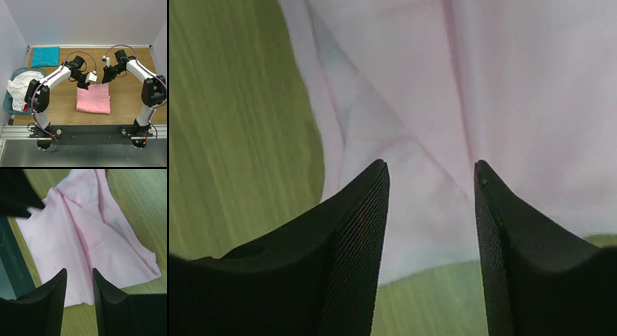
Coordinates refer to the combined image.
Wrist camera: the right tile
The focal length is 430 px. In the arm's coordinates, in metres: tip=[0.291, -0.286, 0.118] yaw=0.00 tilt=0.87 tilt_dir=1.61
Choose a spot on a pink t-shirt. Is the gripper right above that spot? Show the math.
Pink t-shirt: at (533, 45)
Where the gripper would land: (446, 140)
Gap right in the picture: about 0.047 m
Gap up in the picture: about 0.052 m
Picture right, in the arm's axes = (cos(yaw), sin(yaw)) = (cos(0.00), sin(0.00)) = (1.000, 0.000)
Picture up, in the arm's axes = (-sin(yaw), cos(yaw)) = (0.000, 1.000)
Move = gap right * picture right + gap up * picture up = 0.047 * (1.000, 0.000) + 0.052 * (0.000, 1.000) = (0.047, 0.052) m
Goal = tip + move = (0.291, -0.286) + (0.047, 0.052) = (0.338, -0.234) m
Length of the move = sqrt(0.047^2 + 0.052^2) = 0.070 m
Lined up (within 0.02 m)? 0.070 >= 0.02, so no
